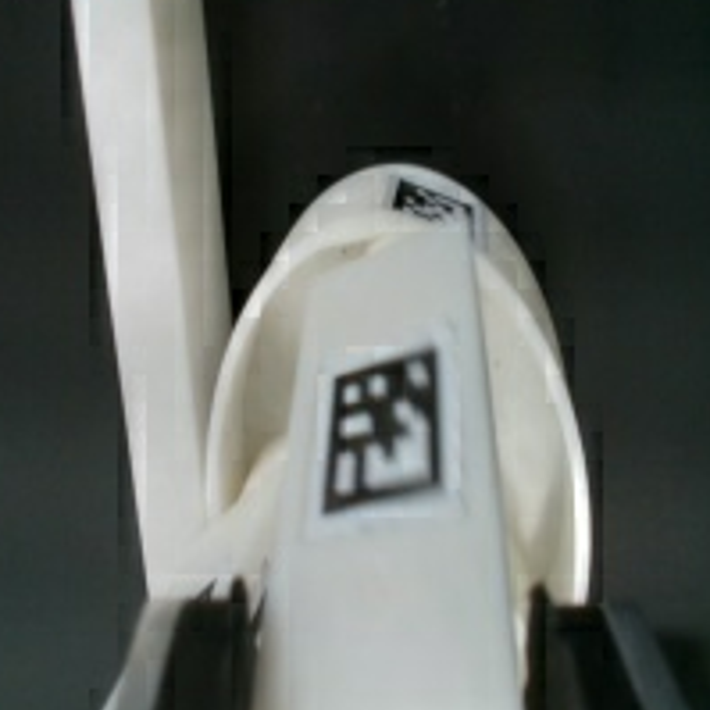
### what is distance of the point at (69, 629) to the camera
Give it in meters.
It's 0.213 meters away.

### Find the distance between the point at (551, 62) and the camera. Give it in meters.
It's roughly 0.147 meters from the lens.

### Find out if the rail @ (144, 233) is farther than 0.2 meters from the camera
No

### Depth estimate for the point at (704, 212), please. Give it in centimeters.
The point at (704, 212) sits about 14.9 centimeters away.

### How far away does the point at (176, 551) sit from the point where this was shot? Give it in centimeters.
Approximately 16.0 centimeters.

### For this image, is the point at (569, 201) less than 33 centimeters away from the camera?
Yes

